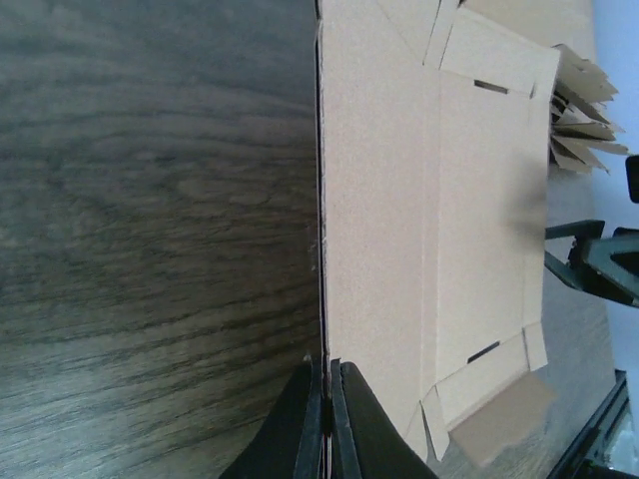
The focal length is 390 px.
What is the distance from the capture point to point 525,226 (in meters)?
0.32

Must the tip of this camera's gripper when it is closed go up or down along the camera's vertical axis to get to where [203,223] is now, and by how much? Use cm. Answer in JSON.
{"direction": "up", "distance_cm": 4.3}

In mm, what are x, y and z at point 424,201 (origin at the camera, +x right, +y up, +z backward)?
(55, 23, -214)

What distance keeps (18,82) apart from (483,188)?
251 mm

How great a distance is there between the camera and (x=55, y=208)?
0.14 meters

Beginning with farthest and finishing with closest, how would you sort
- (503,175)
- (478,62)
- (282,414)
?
1. (503,175)
2. (478,62)
3. (282,414)

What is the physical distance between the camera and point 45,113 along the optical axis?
136 millimetres

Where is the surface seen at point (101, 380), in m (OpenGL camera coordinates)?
(-0.080, -0.050, -0.139)

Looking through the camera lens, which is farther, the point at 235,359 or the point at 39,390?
the point at 235,359

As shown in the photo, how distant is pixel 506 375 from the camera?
30.8 cm

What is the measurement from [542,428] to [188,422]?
0.40 metres

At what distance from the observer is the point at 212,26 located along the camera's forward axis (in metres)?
0.18

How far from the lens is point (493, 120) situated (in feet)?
0.89

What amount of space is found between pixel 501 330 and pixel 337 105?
0.23 m

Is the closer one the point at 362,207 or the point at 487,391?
the point at 362,207

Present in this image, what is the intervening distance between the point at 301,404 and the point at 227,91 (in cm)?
16.1

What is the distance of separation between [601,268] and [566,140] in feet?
0.94

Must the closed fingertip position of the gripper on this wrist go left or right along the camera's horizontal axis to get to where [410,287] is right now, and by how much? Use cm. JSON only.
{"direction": "right", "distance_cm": 4.6}

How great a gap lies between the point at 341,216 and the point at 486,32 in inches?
7.68

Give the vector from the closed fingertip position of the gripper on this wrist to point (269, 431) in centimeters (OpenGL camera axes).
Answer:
(-0.9, 0.5, 3.3)

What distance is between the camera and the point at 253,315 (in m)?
0.18

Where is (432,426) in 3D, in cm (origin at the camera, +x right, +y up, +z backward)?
(6.9, -11.6, -24.4)

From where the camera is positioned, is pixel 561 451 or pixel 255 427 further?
pixel 561 451

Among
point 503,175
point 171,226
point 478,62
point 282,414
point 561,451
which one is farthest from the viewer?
point 561,451

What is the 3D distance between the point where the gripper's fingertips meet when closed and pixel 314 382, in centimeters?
1.5

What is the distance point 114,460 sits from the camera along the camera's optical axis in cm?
13.9

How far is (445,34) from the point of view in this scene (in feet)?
0.74
